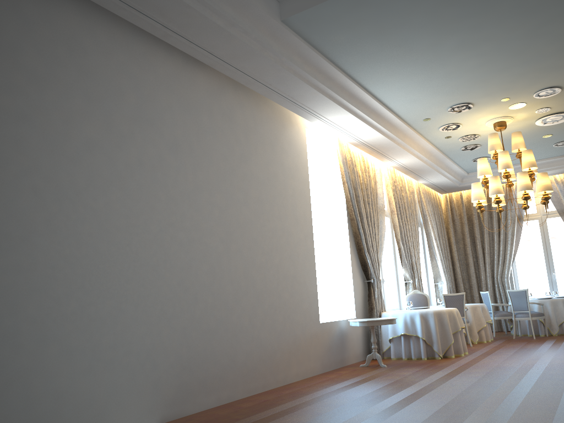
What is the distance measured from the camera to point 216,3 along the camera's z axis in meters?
5.04

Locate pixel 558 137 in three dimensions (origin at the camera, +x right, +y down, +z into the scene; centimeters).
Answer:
(608, -163, 1072)

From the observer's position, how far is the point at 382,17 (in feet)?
18.8

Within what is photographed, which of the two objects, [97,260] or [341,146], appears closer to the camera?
[97,260]

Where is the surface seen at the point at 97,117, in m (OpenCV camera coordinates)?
(-1.81, -0.93, 4.79)

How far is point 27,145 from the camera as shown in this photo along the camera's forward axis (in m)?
4.14

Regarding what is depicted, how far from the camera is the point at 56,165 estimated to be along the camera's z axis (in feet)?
14.2

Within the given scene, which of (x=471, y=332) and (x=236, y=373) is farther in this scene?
(x=471, y=332)

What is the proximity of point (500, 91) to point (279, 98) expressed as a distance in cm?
376

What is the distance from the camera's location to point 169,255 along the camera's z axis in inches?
209

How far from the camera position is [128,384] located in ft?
15.1

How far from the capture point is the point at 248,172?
6798mm

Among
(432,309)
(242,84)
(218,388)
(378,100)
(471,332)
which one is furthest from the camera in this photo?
(471,332)

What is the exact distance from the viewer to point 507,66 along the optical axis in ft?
23.5

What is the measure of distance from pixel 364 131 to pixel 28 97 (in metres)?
5.91

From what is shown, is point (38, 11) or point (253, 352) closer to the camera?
point (38, 11)

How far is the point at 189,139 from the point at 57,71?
1731mm

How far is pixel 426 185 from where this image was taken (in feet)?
43.9

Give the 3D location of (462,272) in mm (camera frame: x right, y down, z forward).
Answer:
(5305, 1784, 14320)

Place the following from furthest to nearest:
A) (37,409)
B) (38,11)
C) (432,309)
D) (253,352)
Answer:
(432,309) → (253,352) → (38,11) → (37,409)

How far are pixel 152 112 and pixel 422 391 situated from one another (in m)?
4.45

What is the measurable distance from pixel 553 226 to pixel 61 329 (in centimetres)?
1946

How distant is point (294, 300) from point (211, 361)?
2003 millimetres
